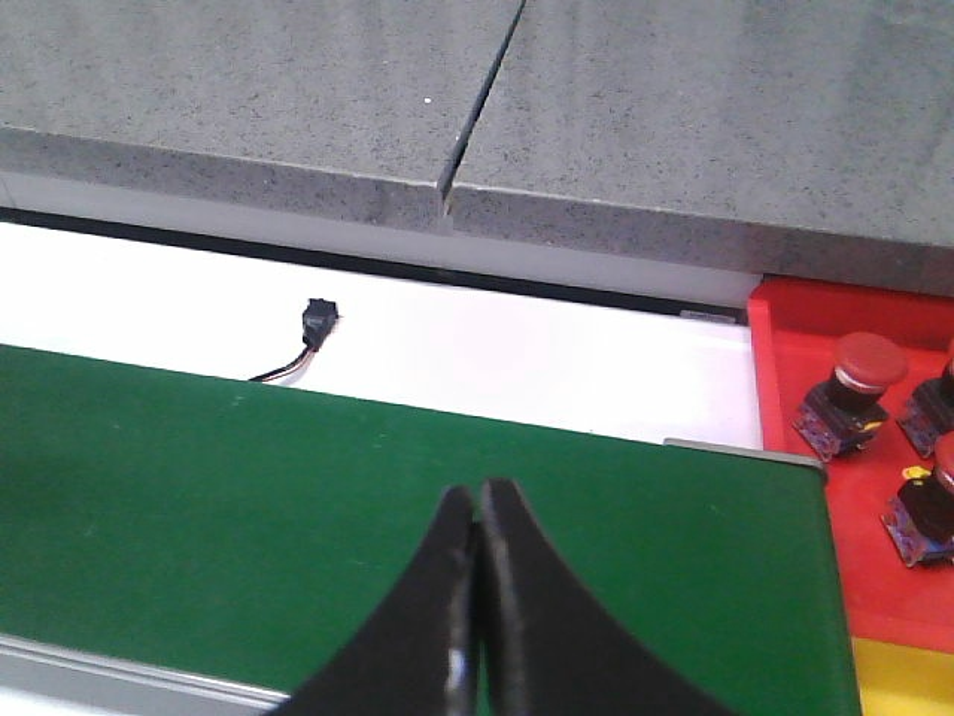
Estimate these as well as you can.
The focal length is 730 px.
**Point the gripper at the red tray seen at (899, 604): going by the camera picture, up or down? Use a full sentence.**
In the wrist camera frame, the gripper points at the red tray seen at (899, 604) by going down.

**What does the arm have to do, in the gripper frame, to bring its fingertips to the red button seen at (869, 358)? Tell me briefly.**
Go 20.9 cm right, 7.8 cm down and 27.4 cm forward.

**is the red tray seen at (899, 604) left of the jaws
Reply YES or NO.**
NO

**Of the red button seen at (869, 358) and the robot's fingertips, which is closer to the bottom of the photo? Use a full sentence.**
The robot's fingertips are nearer the bottom of the photo than the red button seen at (869, 358).

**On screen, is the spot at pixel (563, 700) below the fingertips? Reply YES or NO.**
YES.

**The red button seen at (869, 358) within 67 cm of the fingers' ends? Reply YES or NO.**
YES

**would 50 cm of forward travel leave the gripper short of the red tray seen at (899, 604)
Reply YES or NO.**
NO

